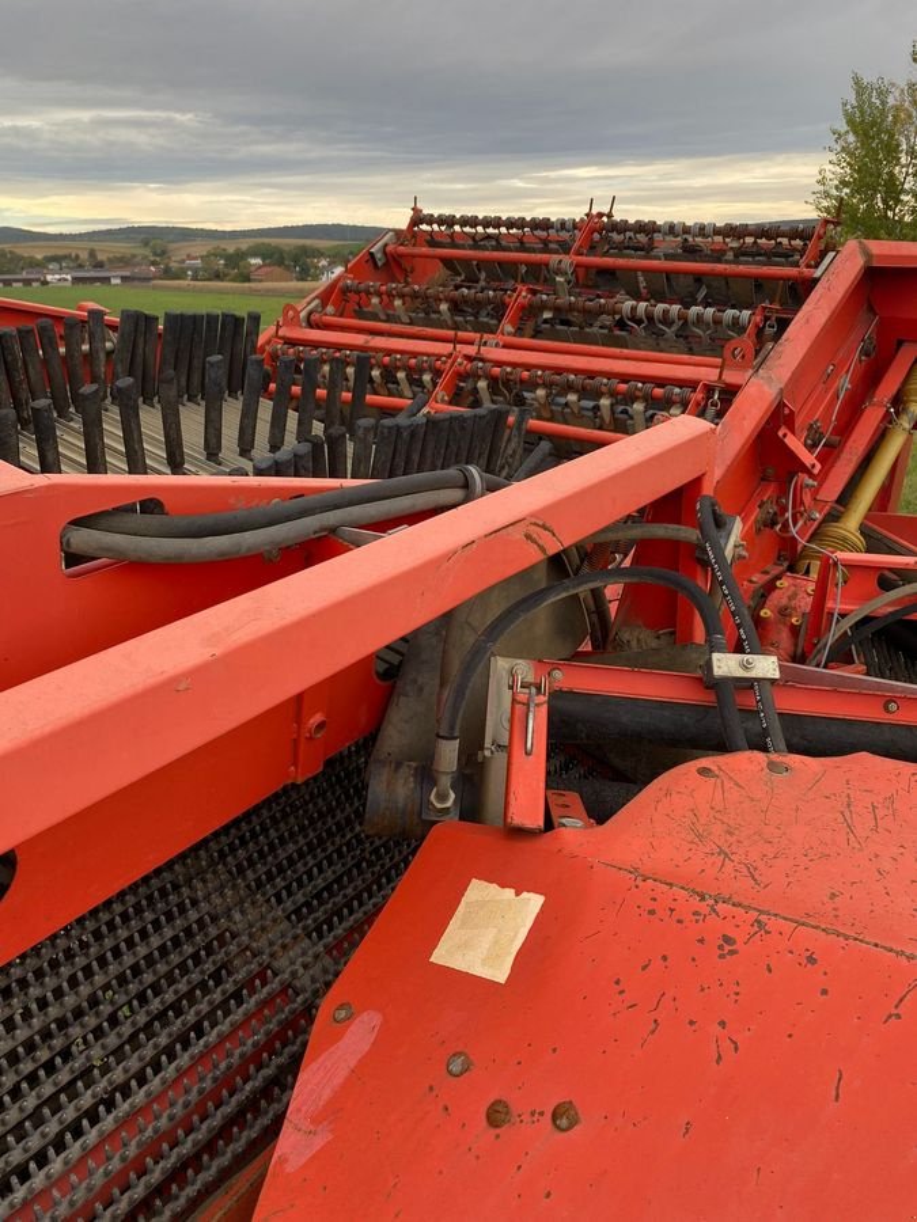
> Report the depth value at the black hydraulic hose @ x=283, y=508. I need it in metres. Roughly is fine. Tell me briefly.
Roughly 2.6 m from the viewpoint.
